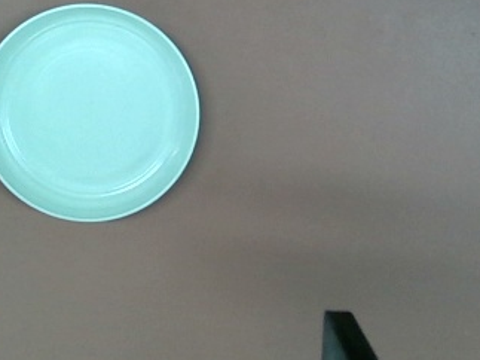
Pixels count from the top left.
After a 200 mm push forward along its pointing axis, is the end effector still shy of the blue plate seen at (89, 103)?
yes

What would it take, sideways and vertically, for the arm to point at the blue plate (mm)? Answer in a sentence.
Before approaching the blue plate, the arm must first move 86 mm left and 26 mm up.

